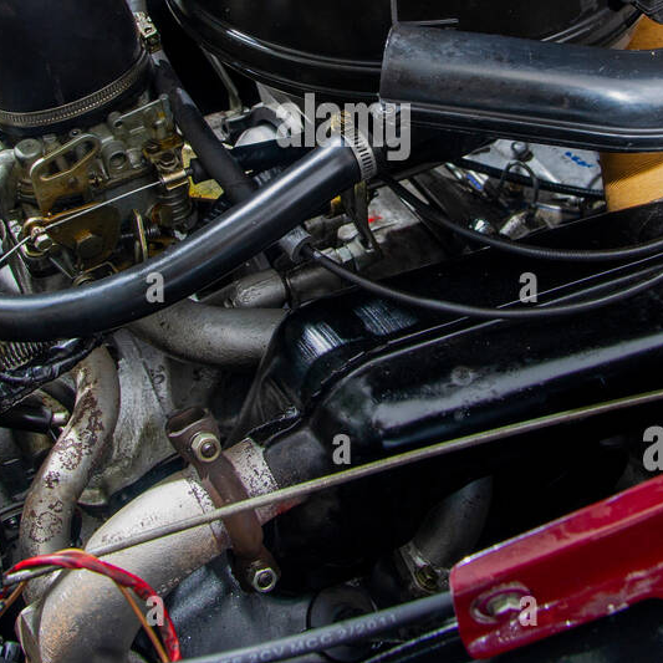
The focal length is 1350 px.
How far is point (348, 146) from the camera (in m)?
0.64
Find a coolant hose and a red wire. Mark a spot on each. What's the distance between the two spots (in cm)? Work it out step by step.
Coolant hose: at (169, 263), depth ≈ 63.9 cm
Red wire: at (117, 576), depth ≈ 63.8 cm
Difference across the image ≈ 15.0 cm
Depth difference = 63.9 − 63.8 = 0.1 cm
Straight-line distance = √(difference across the image² + depth difference²) = √(15.0² + 0.1²) = 15.0 cm
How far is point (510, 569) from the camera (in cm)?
58.3
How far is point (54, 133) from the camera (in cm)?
74.8
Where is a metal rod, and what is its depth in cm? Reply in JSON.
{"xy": [482, 440], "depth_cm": 65.0}
